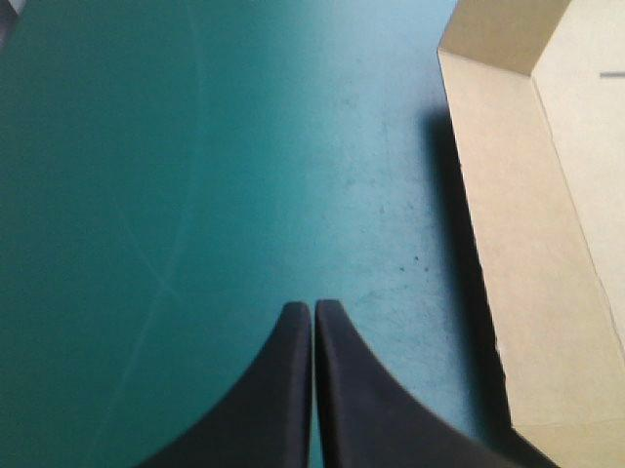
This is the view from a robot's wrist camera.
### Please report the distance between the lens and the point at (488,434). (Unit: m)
about 0.288 meters

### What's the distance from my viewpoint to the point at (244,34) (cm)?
about 42.9 centimeters

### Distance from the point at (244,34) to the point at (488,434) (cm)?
about 36.0 centimeters

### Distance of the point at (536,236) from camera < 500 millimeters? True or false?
true

